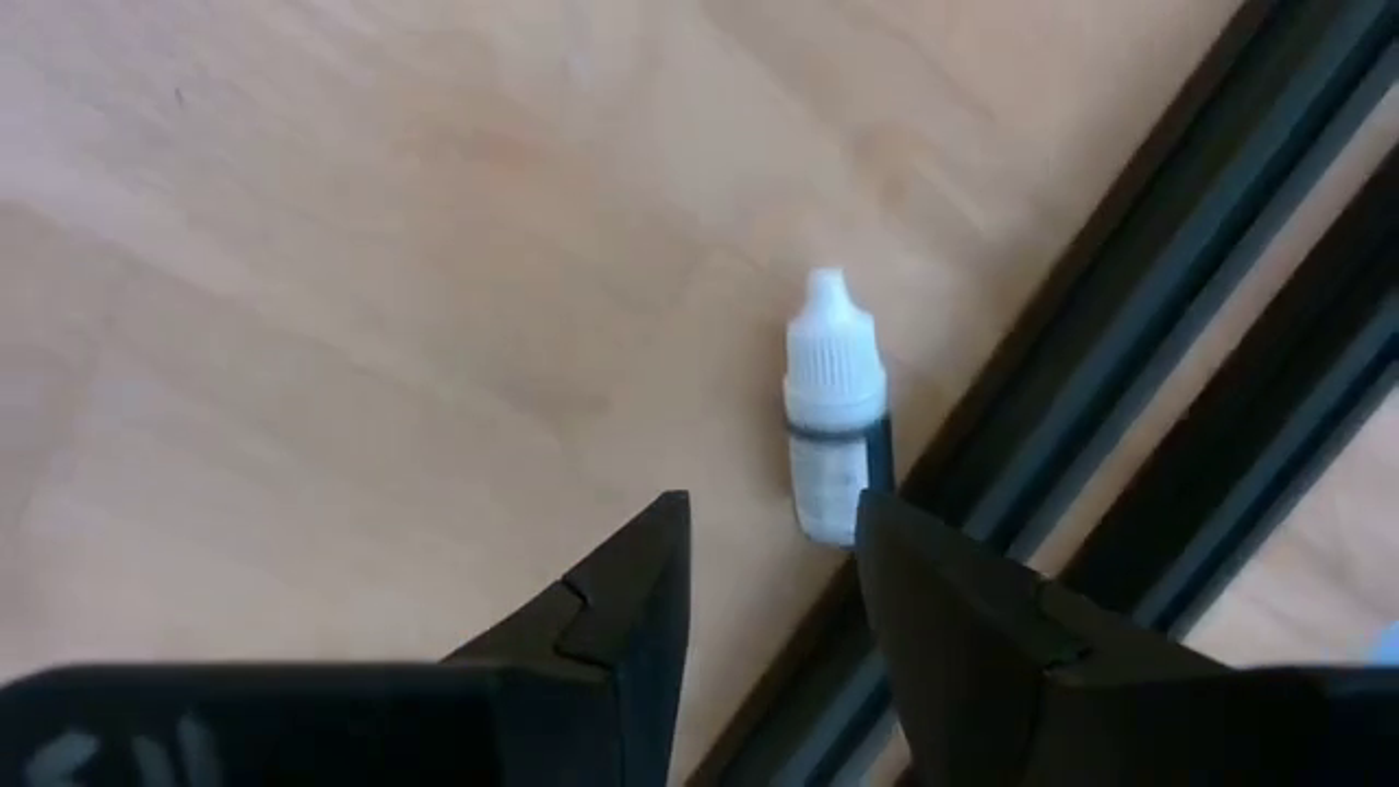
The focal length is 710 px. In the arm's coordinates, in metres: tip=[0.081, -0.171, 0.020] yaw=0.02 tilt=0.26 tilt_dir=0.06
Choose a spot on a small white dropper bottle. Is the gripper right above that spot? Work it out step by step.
Small white dropper bottle: pixel (833, 416)
Going straight down, the gripper lands at: (718, 444)
Gap right in the image ≈ 0.017 m
Gap up in the image ≈ 0.009 m
Image right, in the arm's axes = (cos(yaw), sin(yaw)) = (cos(0.02), sin(0.02)) = (1.000, 0.020)
Image up, in the arm's axes = (-sin(yaw), cos(yaw)) = (-0.020, 1.000)
Move = gap right · image right + gap up · image up = 0.017 · (1.000, 0.020) + 0.009 · (-0.020, 1.000) = (0.017, 0.009) m
Goal = tip + move = (0.081, -0.171) + (0.017, 0.009) = (0.098, -0.162) m
Distance to move = √(0.017² + 0.009²) = 0.019 m
Lined up (within 0.02 m)? 0.019 < 0.02, so yes
